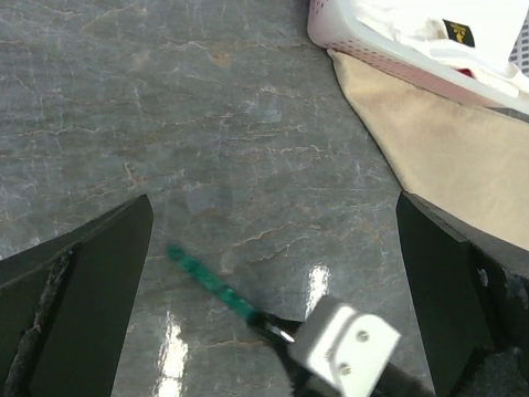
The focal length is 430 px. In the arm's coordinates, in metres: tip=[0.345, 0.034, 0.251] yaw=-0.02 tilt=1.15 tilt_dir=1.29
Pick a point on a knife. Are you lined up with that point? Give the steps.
Knife: pixel (208, 282)
Going straight down, the gripper lands at: (132, 225)
Offset right in the picture ≈ 0.068 m
Offset up in the picture ≈ -0.049 m
Picture right, in the arm's axes = (cos(yaw), sin(yaw)) = (cos(-0.02), sin(-0.02)) = (1.000, -0.020)
Picture up, in the arm's axes = (-sin(yaw), cos(yaw)) = (0.020, 1.000)
Move = offset right × picture right + offset up × picture up = 0.068 × (1.000, -0.020) + (-0.049) × (0.020, 1.000) = (0.067, -0.050) m
Goal = tip + move = (0.345, 0.034) + (0.067, -0.050) = (0.412, -0.016) m
Length of the move = √(0.067² + (-0.050)²) = 0.084 m
Lined up (within 0.02 m)? 0.084 ≥ 0.02, so no
